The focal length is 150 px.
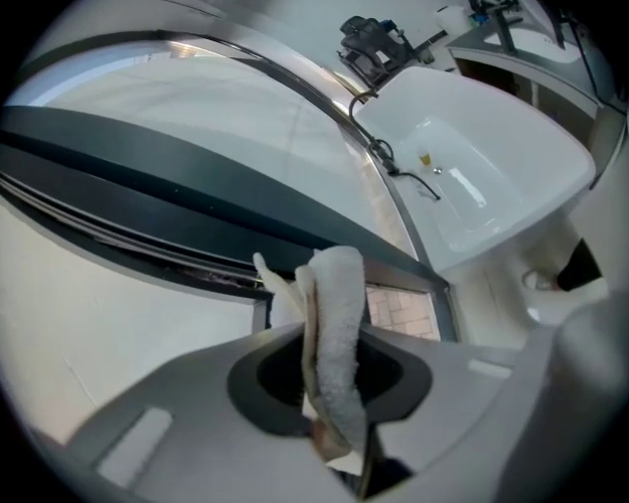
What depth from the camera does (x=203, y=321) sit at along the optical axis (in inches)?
6.20

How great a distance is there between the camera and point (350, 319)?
86 millimetres

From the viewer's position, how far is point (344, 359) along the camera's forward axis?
0.080 meters

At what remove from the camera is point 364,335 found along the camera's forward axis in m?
0.079

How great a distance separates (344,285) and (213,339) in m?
0.184

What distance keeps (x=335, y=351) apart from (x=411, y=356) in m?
0.042

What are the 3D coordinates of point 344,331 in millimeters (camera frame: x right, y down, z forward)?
(18, 47, 83)

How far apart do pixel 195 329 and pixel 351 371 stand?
0.181 metres

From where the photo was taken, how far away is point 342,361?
0.262ft

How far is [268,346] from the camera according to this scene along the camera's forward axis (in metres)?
0.070

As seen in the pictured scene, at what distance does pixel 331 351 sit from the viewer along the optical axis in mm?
81

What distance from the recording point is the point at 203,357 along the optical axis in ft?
0.169

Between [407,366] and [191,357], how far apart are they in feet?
0.307

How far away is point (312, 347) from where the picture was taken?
85 millimetres

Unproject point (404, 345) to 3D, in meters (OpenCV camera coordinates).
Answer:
(0.044, 0.048, 0.063)

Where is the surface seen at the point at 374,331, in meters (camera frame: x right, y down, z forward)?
(0.036, 0.048, 0.082)

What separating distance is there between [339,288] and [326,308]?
0.014m
